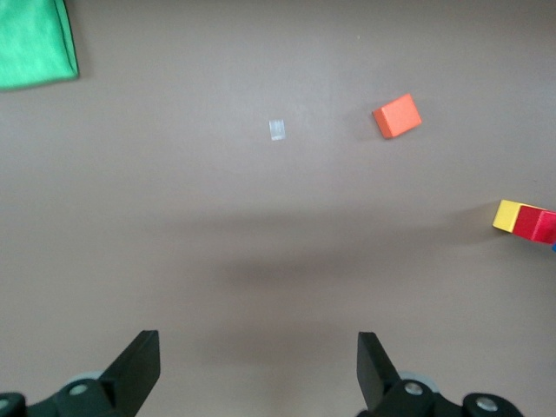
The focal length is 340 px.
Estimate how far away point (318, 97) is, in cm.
55.3
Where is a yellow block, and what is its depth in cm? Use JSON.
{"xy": [508, 208], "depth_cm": 56.6}
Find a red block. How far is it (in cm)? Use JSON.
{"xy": [535, 223], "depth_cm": 50.5}
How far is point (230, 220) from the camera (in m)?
0.591
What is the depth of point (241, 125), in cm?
56.2
